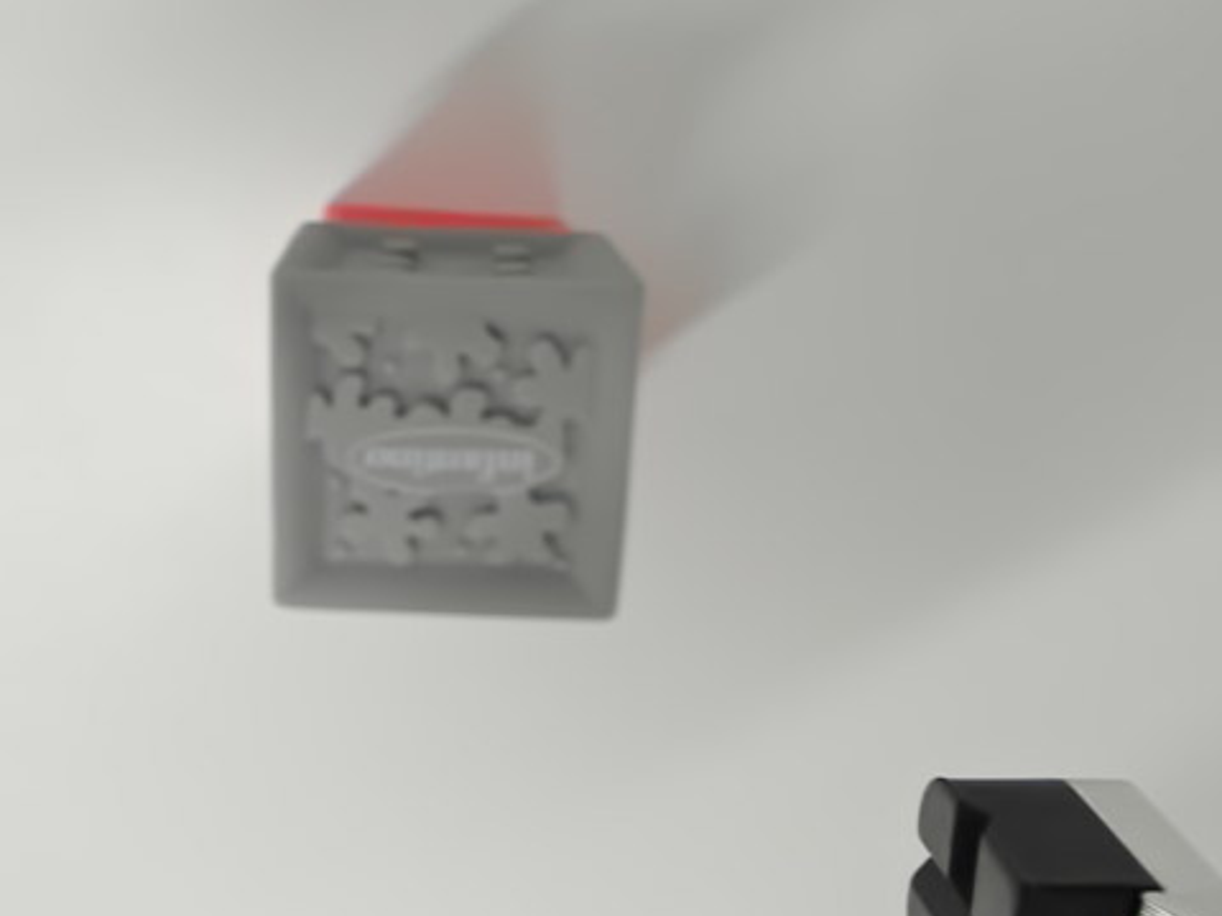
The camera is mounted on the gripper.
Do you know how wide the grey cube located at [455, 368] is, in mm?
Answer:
54 mm
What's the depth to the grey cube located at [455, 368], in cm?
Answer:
19.5 cm
